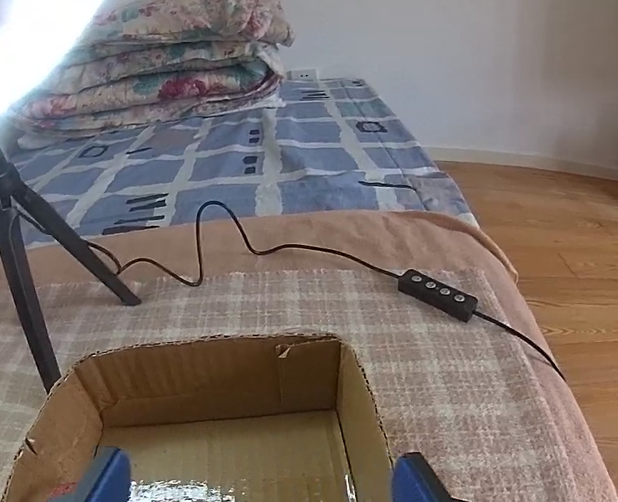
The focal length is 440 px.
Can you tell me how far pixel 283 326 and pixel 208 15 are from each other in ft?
2.633

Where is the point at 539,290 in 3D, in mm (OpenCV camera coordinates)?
(538, 69, 926)

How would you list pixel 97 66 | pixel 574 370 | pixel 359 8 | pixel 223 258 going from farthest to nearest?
pixel 359 8, pixel 97 66, pixel 574 370, pixel 223 258

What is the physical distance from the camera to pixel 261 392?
0.813 feet

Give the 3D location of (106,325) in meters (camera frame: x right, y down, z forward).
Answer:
(-0.174, 0.061, 0.346)

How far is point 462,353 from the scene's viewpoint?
1.000 ft

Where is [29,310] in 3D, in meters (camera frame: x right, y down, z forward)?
(-0.193, 0.035, 0.259)

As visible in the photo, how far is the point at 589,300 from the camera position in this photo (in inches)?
35.03

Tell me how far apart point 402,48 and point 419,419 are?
1.421 m

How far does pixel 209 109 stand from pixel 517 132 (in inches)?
46.20

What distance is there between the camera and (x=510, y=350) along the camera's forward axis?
304mm

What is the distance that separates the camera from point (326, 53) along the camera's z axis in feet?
4.597

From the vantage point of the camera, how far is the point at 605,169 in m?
1.578

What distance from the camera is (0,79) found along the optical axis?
0.637 ft

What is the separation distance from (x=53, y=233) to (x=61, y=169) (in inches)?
23.37

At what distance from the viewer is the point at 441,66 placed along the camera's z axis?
4.669 ft

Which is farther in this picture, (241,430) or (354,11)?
(354,11)

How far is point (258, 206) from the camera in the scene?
0.555m

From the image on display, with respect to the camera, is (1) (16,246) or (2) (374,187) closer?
(1) (16,246)

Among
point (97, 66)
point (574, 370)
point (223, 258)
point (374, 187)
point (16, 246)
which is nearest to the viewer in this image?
point (16, 246)

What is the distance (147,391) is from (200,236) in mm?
247

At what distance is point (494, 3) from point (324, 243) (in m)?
1.389

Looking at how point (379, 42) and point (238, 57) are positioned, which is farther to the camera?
point (379, 42)
